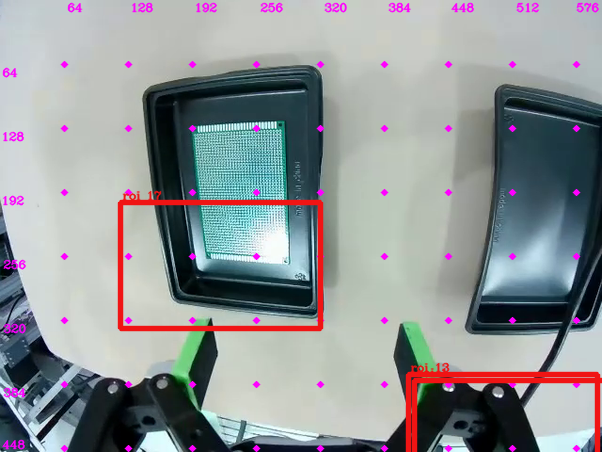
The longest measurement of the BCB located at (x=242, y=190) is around 118 millimeters.
